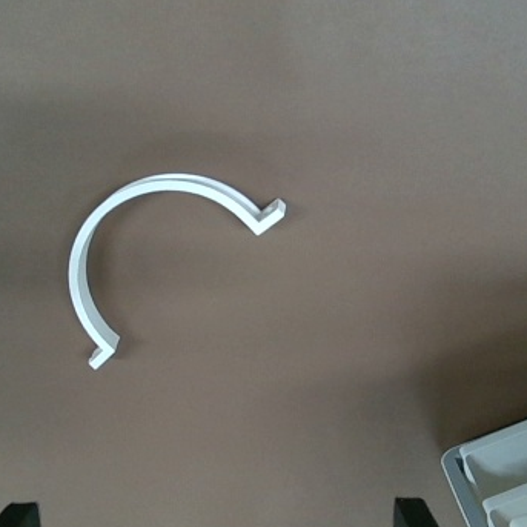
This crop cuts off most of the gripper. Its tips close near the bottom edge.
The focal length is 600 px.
Which way is the curved white plastic strip, left or right of the gripper jaws?
Answer: Right.
Along the tool's up/down axis, how far is the curved white plastic strip from the gripper's pointing line? No need to be exact. Say it as you would aloud.
Answer: Up nine centimetres.
Tell me the distance from the viewpoint to the curved white plastic strip. No need to be exact. Say it as you would aloud.
Answer: Forty-three centimetres.
